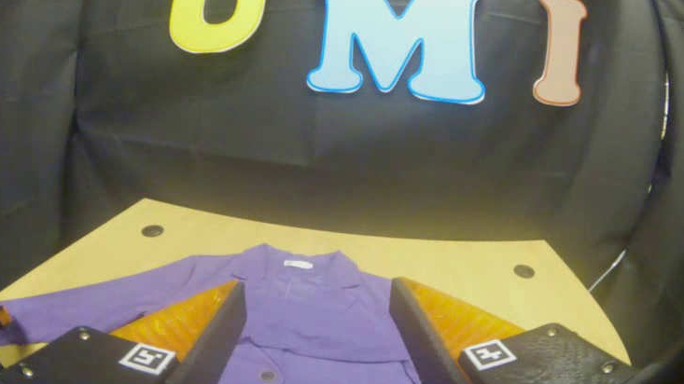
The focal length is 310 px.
<question>what depth is point 311,197 at
(in mm) Just the number.</question>
<answer>648</answer>
<question>How far is point 465,276 located from point 84,41? (in mm) Just the number.</question>
<answer>1233</answer>
<question>Checking: how far is point 84,41 from my camera right now? (in mm) Just the number.</question>
<answer>543</answer>
<question>Does point 196,54 appear deeper in the image than point 115,197?</question>
<answer>no</answer>
<question>How far into the scene is point 256,0, counting from the camera? (in mm) Just the number.</question>
<answer>479</answer>
